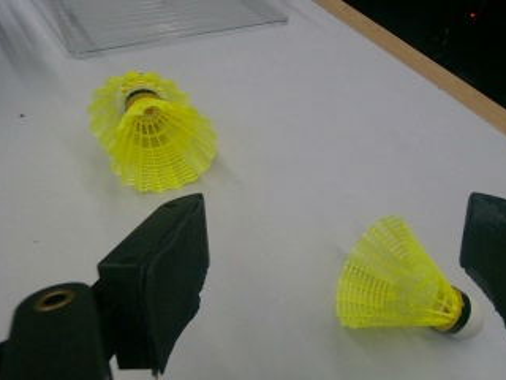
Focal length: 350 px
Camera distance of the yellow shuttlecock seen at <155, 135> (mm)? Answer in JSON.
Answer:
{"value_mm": 240}
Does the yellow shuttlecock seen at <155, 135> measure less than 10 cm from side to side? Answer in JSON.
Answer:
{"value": true}
